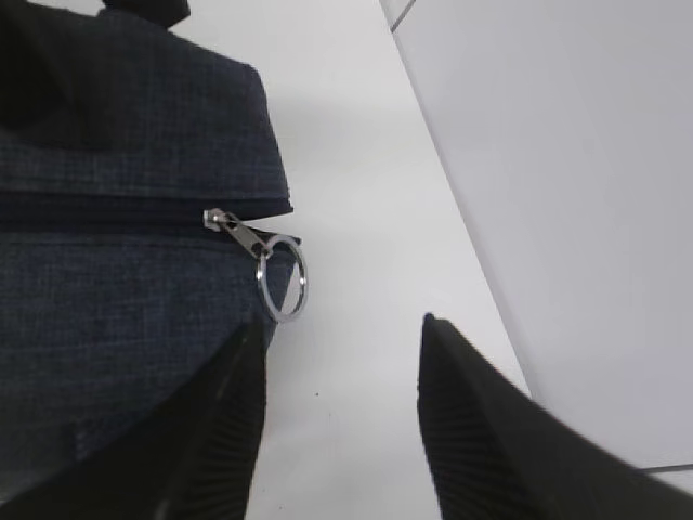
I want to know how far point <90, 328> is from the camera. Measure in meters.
0.139 meters

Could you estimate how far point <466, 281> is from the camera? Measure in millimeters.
418 millimeters

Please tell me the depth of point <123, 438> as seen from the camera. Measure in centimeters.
7.4 centimeters

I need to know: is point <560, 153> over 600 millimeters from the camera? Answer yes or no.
no

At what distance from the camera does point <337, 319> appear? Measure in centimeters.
35.6 centimeters

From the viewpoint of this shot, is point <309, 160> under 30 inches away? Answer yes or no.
yes

